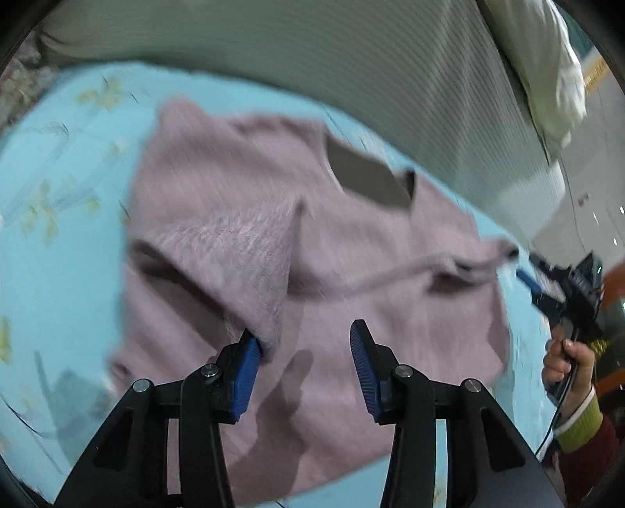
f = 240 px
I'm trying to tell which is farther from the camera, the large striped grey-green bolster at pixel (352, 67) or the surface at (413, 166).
surface at (413, 166)
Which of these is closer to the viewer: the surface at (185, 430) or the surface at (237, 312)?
surface at (185, 430)
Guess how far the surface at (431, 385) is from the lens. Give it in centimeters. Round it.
6
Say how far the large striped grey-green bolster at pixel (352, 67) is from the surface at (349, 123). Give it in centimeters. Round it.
8
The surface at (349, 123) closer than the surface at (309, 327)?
No.
